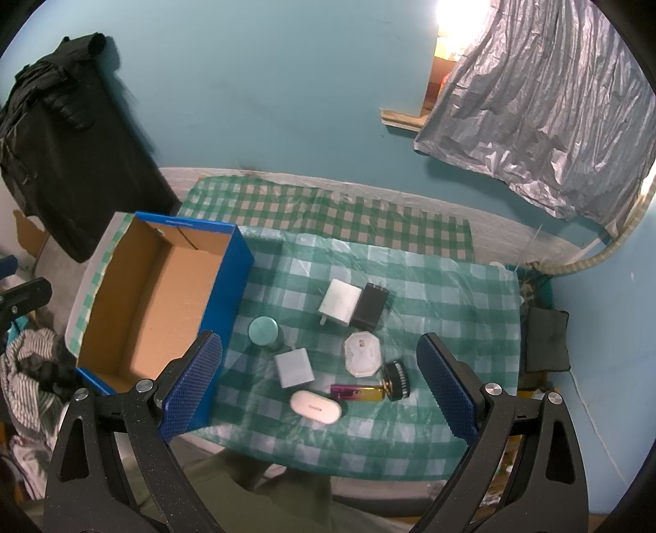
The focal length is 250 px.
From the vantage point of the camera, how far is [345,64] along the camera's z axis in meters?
0.483

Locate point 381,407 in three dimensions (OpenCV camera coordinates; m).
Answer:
(0.095, 0.214, 0.330)

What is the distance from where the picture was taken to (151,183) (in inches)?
39.48

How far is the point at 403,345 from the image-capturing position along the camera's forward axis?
1.215 ft

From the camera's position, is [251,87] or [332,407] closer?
[332,407]

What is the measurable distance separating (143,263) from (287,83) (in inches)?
23.11

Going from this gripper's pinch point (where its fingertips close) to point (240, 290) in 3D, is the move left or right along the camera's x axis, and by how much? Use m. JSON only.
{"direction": "left", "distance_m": 0.129}

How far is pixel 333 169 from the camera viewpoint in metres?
0.851

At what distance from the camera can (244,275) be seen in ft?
1.364

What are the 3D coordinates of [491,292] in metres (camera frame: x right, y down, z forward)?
(0.327, 0.051, 0.394)

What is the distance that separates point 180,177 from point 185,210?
0.266 meters

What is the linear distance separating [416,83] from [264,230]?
0.525 metres

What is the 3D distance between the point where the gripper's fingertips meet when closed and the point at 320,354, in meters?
0.263

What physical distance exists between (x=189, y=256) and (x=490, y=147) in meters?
0.796

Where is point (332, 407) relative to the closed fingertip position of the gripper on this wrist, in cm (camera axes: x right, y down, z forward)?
(1.9, 16.1, 18.3)

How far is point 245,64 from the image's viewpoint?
0.520m

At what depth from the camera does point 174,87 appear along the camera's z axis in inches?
23.31

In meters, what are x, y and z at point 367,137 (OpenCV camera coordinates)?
(0.151, -0.387, 0.688)

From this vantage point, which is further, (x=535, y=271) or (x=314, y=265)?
(x=535, y=271)

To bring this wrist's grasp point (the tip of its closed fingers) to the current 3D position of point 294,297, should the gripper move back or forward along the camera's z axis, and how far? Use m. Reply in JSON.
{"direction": "forward", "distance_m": 0.284}

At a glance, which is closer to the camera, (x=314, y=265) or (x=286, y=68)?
(x=314, y=265)

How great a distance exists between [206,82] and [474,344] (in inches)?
37.98

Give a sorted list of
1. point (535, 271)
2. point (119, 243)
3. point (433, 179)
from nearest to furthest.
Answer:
point (119, 243) → point (433, 179) → point (535, 271)

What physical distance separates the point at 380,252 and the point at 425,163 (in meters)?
0.466

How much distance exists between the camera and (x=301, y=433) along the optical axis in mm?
317

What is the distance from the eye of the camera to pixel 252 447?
0.306 meters

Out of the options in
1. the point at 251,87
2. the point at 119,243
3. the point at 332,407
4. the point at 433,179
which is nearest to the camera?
the point at 332,407
